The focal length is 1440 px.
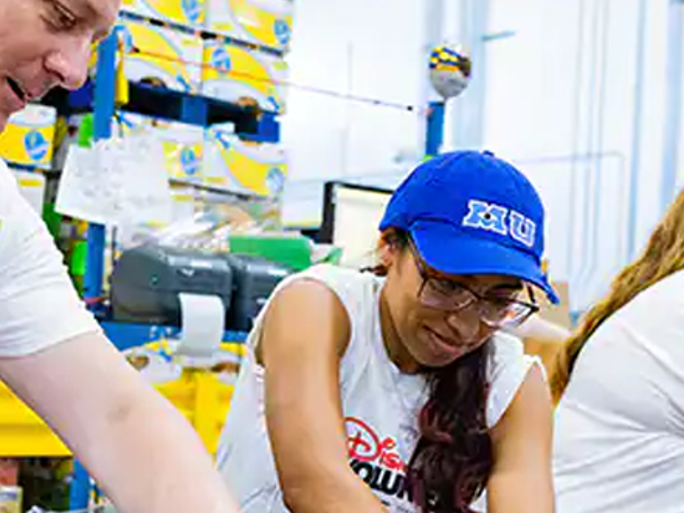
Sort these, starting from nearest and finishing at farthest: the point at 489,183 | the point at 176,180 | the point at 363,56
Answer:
the point at 489,183, the point at 176,180, the point at 363,56

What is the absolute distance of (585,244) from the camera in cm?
844

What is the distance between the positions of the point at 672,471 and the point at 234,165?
2956 millimetres

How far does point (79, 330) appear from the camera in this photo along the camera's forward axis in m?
1.43

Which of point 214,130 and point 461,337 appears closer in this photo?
point 461,337

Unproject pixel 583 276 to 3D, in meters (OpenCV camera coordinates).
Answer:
(1.42, 0.12, 8.52)

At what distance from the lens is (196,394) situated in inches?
163

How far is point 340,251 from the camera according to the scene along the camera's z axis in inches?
187

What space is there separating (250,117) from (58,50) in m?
4.01

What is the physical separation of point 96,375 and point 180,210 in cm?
348

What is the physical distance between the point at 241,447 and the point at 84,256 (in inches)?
112

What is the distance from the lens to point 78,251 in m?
4.79

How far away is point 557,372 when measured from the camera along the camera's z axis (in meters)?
2.50

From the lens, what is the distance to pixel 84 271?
4.43 meters

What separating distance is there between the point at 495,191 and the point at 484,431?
1.20ft

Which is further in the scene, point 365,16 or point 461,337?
point 365,16

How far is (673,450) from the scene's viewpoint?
7.32ft

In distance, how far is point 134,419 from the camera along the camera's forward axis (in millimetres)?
1406

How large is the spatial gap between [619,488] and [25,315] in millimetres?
1176

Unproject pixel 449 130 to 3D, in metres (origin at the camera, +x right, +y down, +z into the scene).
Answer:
(0.69, -0.80, 9.39)

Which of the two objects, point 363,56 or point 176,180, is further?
point 363,56

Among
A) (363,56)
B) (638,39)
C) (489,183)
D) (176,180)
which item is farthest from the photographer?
(363,56)

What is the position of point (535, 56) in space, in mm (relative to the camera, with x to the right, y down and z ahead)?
(1174, -1207, 8882)
